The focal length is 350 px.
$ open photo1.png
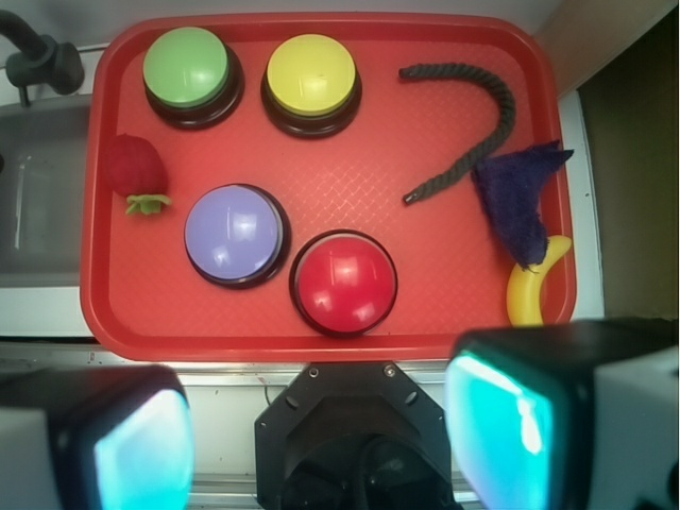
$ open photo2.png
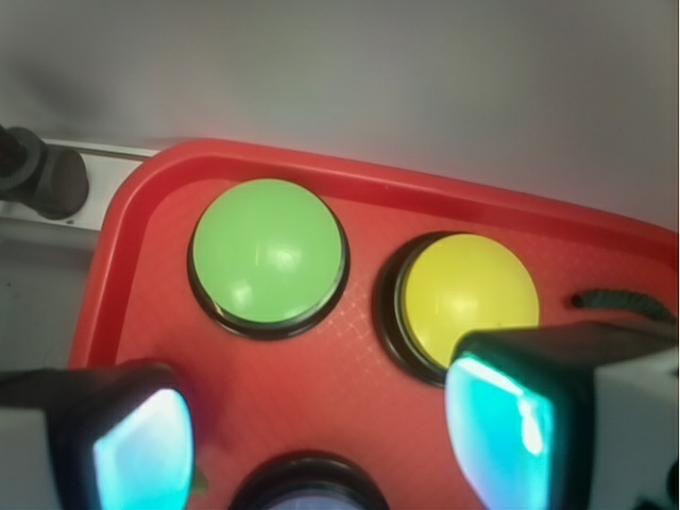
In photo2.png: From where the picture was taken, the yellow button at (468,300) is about 16.6 centimeters away.
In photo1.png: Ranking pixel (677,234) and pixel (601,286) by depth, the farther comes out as pixel (601,286).
